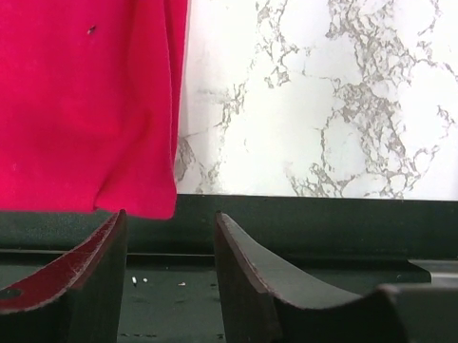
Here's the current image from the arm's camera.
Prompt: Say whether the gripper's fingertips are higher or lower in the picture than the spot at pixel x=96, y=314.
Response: Higher.

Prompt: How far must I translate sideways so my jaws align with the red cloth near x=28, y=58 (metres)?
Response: 0.068 meters left.

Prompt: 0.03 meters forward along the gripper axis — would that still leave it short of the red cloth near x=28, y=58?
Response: Yes.

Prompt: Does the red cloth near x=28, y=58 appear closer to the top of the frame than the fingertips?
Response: Yes.

